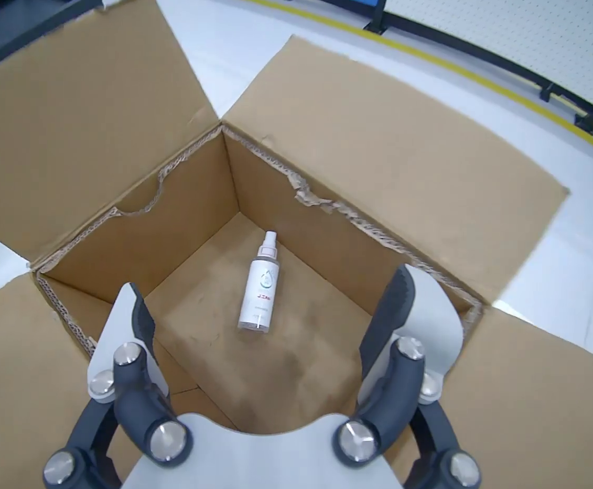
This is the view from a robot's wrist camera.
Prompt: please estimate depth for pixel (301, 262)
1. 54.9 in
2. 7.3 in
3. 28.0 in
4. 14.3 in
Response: 4

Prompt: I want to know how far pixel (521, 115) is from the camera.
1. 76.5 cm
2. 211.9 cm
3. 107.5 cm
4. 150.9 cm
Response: 4

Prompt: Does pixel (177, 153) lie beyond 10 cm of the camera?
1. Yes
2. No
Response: 1

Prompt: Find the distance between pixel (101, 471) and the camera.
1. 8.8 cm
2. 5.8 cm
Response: 2

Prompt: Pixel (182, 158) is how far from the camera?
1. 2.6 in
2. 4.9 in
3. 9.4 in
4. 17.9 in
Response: 3

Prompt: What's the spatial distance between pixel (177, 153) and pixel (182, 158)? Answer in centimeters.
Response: 0.7 cm

